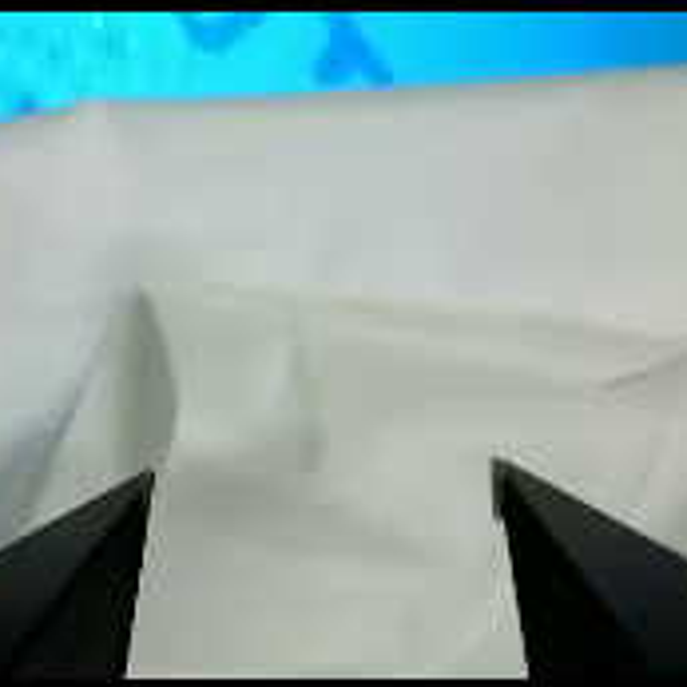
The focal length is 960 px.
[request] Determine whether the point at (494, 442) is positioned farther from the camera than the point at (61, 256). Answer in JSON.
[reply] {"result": true}
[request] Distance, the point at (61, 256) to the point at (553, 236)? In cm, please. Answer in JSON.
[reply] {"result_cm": 12.6}
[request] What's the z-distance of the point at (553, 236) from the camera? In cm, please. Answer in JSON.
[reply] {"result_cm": 25.4}
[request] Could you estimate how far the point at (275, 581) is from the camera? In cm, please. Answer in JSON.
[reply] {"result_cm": 28.0}
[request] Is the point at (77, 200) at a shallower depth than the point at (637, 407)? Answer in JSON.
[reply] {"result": true}
